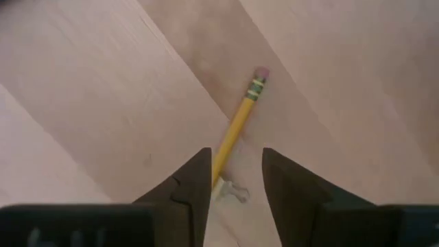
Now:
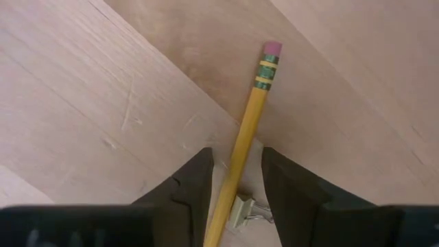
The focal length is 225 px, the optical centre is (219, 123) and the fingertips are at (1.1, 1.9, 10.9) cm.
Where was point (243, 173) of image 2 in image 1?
[226, 161]
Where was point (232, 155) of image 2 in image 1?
[221, 145]
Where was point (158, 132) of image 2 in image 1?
[169, 118]
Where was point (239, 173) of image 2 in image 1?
[222, 160]
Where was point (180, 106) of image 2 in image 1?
[189, 101]
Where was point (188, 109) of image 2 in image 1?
[195, 105]
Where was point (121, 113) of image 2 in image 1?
[143, 100]
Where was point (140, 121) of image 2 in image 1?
[156, 108]
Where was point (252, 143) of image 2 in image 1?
[238, 138]
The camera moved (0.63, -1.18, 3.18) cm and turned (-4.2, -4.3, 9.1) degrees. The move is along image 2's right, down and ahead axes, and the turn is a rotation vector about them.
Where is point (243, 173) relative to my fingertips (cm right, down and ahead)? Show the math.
Match in image 1: (226, 161)
Lens distortion: small
Without the rotation = (226, 161) rotated by (4.2, 4.3, -9.1) degrees = (247, 142)
Disparity in y = 142 - 173 = -31 px
Pixels from centre = 142 - 123 = 19 px
Depth = (focal length * move down - pixels from centre * move ahead) / disparity = (225 * (-1.18) - 19 * 3.18) / (-31) = (-265.5 - 60.42) / (-31) = -325.92 / (-31) = 10.5 cm
Right of the camera = (x - centre x) * depth / focal length = (243 - 219) * 10.5 / 225 = 1.1 cm
Down from the camera = (y - centre y) * depth / focal length = (173 - 123) * 10.5 / 225 = 2.3 cm
From the fingertips = (right, down, depth) - fingertips = (1.1, 2.3, 10.5) - (1.1, 1.9, 10.9) = (0.0, 0.4, -0.4) cm
Is that point where the fingertips would close? yes
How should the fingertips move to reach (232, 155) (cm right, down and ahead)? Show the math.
Match in image 1: (221, 145)
Lens distortion: small
Without the rotation = (221, 145) rotated by (4.2, 4.3, -9.1) degrees = (240, 127)
Disparity in y = 127 - 155 = -28 px
Pixels from centre = 127 - 123 = 4 px
Depth = (focal length * move down - pixels from centre * move ahead) / disparity = (225 * (-1.18) - 4 * 3.18) / (-28) = (-265.5 - 12.72) / (-28) = -278.22 / (-28) = 9.9 cm
Right of the camera = (x - centre x) * depth / focal length = (232 - 219) * 9.9 / 225 = 0.6 cm
Down from the camera = (y - centre y) * depth / focal length = (155 - 123) * 9.9 / 225 = 1.4 cm
From the fingertips = (right, down, depth) - fingertips = (0.6, 1.4, 9.9) - (1.1, 1.9, 10.9) = (-0.5, -0.5, -1.0) cm
Is that point where the fingertips would close? yes
